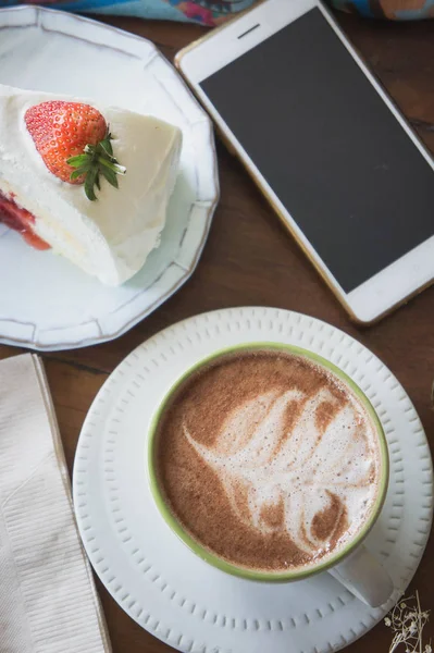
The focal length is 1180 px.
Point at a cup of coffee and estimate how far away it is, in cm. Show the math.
Position in the image: (272, 467)
Opposite edges: (185, 373), (389, 595)
Size in the image = sqrt((389 - 185)**2 + (595 - 373)**2) = 301 px
Actual size ~ 11.7 cm
Distance from the camera = focal length * actual size / size in the image = 1180 * 11.7 / 301 = 45.9 cm
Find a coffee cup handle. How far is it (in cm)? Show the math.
Position in the image: (364, 577)
Opposite edges: (344, 559), (388, 598)
Size in the image = sqrt((388 - 344)**2 + (598 - 559)**2) = 59 px
Actual size ~ 2.2 cm
Distance from the camera = focal length * actual size / size in the image = 1180 * 2.2 / 59 = 44.0 cm
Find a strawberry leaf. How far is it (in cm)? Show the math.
Position in the image: (96, 167)
Opposite edges: (85, 193), (111, 137)
Size in the image = sqrt((111 - 85)**2 + (193 - 137)**2) = 62 px
Actual size ~ 2.5 cm
Distance from the camera = focal length * actual size / size in the image = 1180 * 2.5 / 62 = 47.6 cm
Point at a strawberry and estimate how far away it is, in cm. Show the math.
Position in the image: (74, 143)
Opposite edges: (36, 105), (116, 187)
Size in the image = sqrt((116 - 36)**2 + (187 - 105)**2) = 115 px
Actual size ~ 4.6 cm
Distance from the camera = focal length * actual size / size in the image = 1180 * 4.6 / 115 = 47.2 cm
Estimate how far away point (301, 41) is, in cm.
52.9
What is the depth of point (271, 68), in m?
0.528
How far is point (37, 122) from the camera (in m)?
0.482
